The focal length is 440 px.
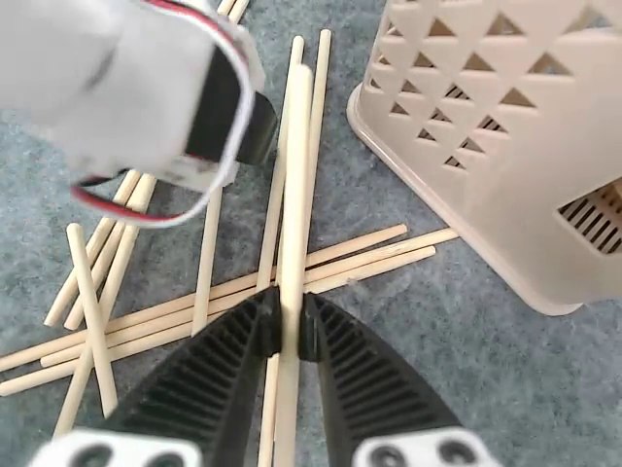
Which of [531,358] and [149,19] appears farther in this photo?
[531,358]

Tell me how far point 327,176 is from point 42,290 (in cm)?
13.9

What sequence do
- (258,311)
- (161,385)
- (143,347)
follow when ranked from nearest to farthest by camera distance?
(161,385) → (258,311) → (143,347)

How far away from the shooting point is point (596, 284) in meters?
0.17

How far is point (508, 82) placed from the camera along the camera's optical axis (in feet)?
0.44

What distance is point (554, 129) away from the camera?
13.1cm

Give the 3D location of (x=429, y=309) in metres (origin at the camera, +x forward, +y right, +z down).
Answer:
(0.204, 0.050, 0.035)

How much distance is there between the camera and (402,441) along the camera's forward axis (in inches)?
2.99

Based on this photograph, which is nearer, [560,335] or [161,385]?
[161,385]

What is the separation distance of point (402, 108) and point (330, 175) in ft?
0.16

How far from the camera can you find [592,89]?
11.3cm

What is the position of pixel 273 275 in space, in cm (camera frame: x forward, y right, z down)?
(20.0, -2.2, 1.9)

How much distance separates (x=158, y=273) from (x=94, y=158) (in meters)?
0.09

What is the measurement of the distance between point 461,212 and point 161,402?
15.8 centimetres

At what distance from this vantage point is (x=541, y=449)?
0.632 ft

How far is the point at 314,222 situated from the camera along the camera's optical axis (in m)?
0.21

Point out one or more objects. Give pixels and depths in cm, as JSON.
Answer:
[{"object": "chopstick", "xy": [293, 175], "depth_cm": 13.5}]

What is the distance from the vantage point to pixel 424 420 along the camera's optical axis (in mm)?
84
